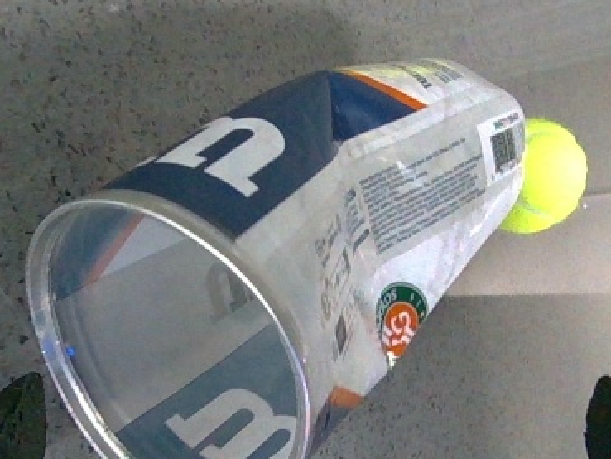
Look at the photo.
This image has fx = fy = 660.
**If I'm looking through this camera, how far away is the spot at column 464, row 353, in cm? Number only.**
40.1

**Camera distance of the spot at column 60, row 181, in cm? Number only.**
16.6

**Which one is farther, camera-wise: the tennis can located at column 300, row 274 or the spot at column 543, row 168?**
spot at column 543, row 168

